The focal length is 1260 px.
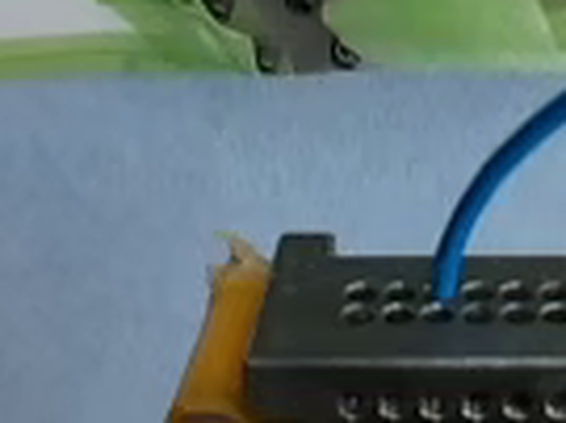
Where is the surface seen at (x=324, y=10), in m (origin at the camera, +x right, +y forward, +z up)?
(0.012, 0.382, 0.061)

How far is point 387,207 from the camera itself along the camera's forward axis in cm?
51.8

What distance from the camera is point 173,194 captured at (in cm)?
52.8

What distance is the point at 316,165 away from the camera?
1.657 ft

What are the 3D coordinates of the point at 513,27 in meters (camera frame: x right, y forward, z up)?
(0.064, 0.344, 0.051)

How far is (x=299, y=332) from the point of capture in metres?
0.114

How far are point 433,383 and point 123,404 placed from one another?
0.544 metres

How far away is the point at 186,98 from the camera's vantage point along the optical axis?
0.486 metres

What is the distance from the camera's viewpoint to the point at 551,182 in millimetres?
490

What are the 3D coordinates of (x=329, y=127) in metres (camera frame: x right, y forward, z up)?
(0.018, 0.488, 0.032)

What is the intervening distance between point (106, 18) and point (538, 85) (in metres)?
0.155

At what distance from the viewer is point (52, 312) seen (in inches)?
23.46

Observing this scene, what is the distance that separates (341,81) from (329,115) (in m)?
0.018

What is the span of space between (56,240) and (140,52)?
140mm

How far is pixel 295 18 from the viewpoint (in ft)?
1.297

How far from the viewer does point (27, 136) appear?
517 mm
